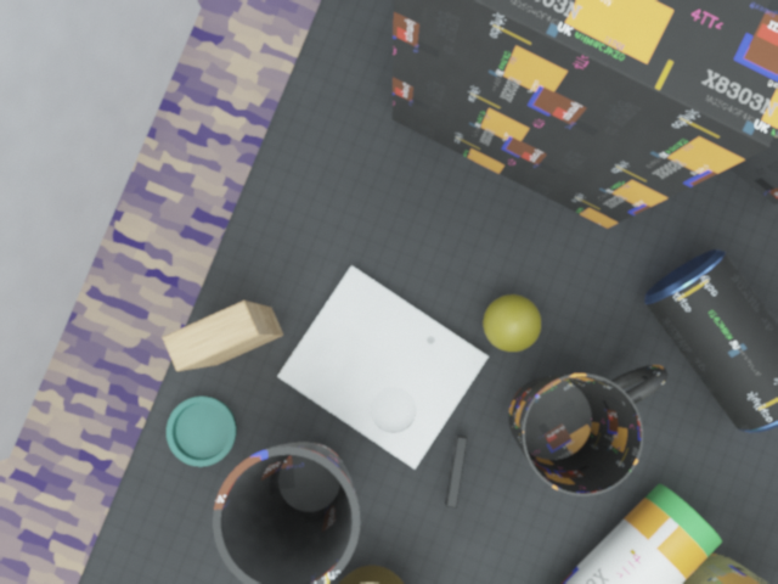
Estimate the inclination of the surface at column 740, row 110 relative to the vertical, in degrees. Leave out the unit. 90
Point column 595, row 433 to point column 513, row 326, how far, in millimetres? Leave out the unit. 105
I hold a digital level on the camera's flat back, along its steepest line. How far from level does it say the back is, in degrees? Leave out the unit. 3
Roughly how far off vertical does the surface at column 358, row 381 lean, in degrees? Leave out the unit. 90
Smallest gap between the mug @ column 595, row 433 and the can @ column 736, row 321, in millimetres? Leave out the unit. 28
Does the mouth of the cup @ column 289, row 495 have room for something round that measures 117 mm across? no
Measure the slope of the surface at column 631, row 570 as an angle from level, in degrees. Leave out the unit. 25
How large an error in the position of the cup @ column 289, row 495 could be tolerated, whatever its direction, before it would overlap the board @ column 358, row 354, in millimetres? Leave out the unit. 23
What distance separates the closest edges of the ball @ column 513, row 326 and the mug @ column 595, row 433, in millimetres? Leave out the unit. 24
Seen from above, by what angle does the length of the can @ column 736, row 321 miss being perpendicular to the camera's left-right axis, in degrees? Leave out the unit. 35
